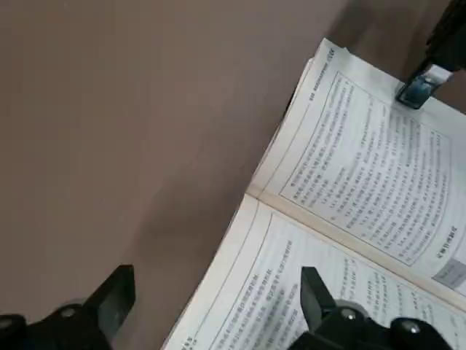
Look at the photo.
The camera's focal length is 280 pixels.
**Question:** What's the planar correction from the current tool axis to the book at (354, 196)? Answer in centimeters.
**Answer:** Right by 10 centimeters, up by 3 centimeters.

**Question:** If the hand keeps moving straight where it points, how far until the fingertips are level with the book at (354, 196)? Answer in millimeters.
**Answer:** 63 millimeters.

